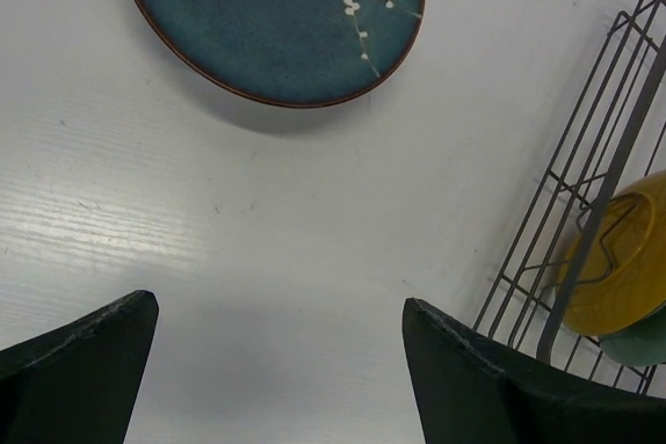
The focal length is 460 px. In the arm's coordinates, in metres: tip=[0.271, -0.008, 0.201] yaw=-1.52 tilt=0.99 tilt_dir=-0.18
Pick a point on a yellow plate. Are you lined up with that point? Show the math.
Yellow plate: at (615, 296)
Where the gripper would land, going straight down: (201, 294)
Error right in the picture ≈ 0.285 m
Error up in the picture ≈ 0.000 m
Picture right, in the arm's axes = (cos(yaw), sin(yaw)) = (cos(-1.52), sin(-1.52)) = (0.051, -0.999)
Picture up, in the arm's axes = (-sin(yaw), cos(yaw)) = (0.999, 0.051)
Move = error right × picture right + error up × picture up = 0.285 × (0.051, -0.999) + 0.000 × (0.999, 0.051) = (0.015, -0.285) m
Target = tip + move = (0.271, -0.008) + (0.015, -0.285) = (0.286, -0.293) m
Distance to move = √(0.015² + (-0.285)²) = 0.285 m
Lined up (within 0.02 m)? 0.285 ≥ 0.02, so no
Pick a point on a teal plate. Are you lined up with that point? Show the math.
Teal plate: at (283, 38)
Where the gripper would land, going straight down: (201, 294)
Error right in the picture ≈ 0.048 m
Error up in the picture ≈ 0.179 m
Picture right, in the arm's axes = (cos(yaw), sin(yaw)) = (cos(-1.52), sin(-1.52)) = (0.051, -0.999)
Picture up, in the arm's axes = (-sin(yaw), cos(yaw)) = (0.999, 0.051)
Move = error right × picture right + error up × picture up = 0.048 × (0.051, -0.999) + 0.179 × (0.999, 0.051) = (0.181, -0.039) m
Target = tip + move = (0.271, -0.008) + (0.181, -0.039) = (0.452, -0.047) m
Distance to move = √(0.181² + (-0.039)²) = 0.185 m
Lined up (within 0.02 m)? 0.185 ≥ 0.02, so no
